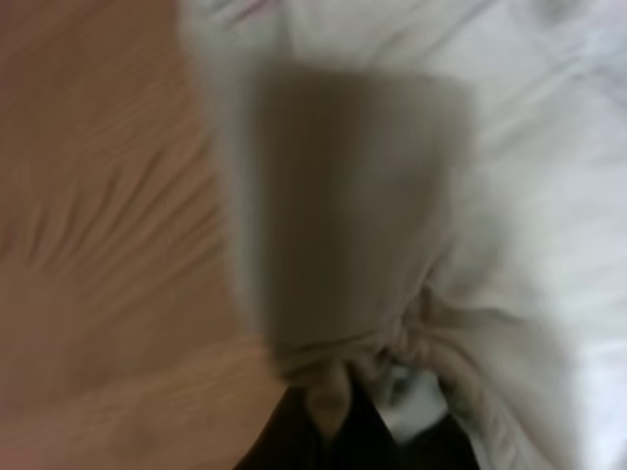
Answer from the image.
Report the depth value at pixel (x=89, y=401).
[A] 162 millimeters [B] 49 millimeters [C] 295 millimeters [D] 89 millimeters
[C] 295 millimeters
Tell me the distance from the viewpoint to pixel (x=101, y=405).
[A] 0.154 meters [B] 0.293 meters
[B] 0.293 meters
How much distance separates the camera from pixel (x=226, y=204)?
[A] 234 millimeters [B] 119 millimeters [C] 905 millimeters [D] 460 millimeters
[A] 234 millimeters
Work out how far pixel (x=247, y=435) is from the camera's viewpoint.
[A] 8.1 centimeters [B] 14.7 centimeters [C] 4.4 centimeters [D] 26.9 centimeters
[D] 26.9 centimeters
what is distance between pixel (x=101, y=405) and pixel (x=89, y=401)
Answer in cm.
0.9 centimeters
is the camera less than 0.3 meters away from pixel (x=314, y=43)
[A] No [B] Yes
[B] Yes
